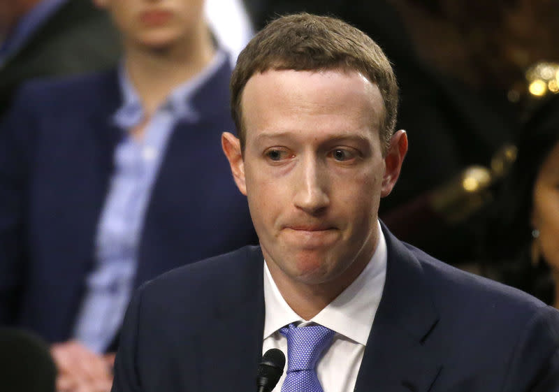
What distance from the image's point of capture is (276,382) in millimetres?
3078

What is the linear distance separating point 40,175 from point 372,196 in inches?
122

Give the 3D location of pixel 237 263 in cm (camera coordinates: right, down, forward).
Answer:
(-8, 13, 379)

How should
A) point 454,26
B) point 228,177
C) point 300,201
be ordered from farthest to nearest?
point 454,26, point 228,177, point 300,201

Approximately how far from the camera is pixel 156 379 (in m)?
3.52

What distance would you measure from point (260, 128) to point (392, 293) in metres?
0.44

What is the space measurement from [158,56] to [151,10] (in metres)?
0.18

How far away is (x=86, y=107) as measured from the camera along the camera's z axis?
632 cm

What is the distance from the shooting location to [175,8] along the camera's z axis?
241 inches

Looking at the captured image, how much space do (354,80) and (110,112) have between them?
3162 millimetres

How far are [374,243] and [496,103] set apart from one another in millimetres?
4583

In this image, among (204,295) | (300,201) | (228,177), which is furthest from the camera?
(228,177)

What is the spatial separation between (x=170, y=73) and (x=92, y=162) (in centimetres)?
38

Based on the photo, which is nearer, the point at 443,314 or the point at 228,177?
the point at 443,314

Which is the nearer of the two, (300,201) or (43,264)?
(300,201)

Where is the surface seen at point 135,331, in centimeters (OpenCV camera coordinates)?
(-26, 25, 367)

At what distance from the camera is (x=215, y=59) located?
6324 millimetres

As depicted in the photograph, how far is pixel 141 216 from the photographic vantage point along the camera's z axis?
5.96 metres

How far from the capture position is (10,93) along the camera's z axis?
7488 millimetres

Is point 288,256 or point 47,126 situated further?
point 47,126

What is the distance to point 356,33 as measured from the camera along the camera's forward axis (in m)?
3.29

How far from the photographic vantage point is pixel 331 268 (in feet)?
10.5

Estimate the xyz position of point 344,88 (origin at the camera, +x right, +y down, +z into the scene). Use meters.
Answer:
(0.10, -0.17, 3.13)
